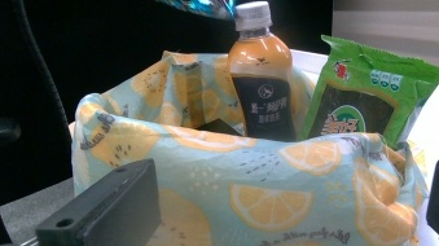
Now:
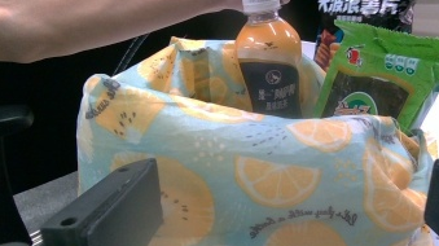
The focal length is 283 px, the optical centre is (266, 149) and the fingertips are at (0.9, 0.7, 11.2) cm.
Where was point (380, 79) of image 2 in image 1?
[367, 93]
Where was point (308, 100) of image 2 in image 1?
[300, 111]
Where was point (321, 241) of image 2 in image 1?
out of view
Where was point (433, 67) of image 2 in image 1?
[415, 85]
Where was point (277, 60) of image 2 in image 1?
[269, 75]
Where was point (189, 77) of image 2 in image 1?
[182, 90]
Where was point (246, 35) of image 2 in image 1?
[239, 50]
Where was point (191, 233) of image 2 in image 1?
out of view
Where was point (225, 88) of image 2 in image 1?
[218, 101]
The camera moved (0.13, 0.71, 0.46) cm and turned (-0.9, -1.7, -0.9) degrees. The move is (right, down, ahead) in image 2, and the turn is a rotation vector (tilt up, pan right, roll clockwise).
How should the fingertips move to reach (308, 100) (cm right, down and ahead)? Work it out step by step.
In image 1: (300, 111)
Lens distortion: small
Without the rotation = (300, 111) rotated by (0.9, 1.7, 0.9) degrees = (309, 107)
Disparity in y = 107 − 100 = 7 px, too small to triangulate
Depth by eye ≈ 26.8 cm
Right of the camera = (x − centre x) × depth ÷ focal length = (308 − 266) × 26.8 ÷ 283 = 4.0 cm
Down from the camera = (y − centre y) × depth ÷ focal length = (100 − 149) × 26.8 ÷ 283 = -4.6 cm
Offset = (right, down, depth) − fingertips = (4.0, -4.6, 26.8) − (0.9, 0.7, 11.2) = (3.1, -5.3, 15.6) cm
Between the fingers? no
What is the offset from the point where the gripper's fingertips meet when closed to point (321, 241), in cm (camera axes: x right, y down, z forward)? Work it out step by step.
In image 1: out of view, so can't triangulate
Depth by eye ≈ 11.7 cm
Right of the camera = (x − centre x) × depth ÷ focal length = (321 − 266) × 11.7 ÷ 283 = 2.3 cm
Down from the camera = (y − centre y) × depth ÷ focal length = (241 − 149) × 11.7 ÷ 283 = 3.8 cm
Offset = (right, down, depth) − fingertips = (2.3, 3.8, 11.7) − (0.9, 0.7, 11.2) = (1.4, 3.1, 0.5) cm
Between the fingers? no
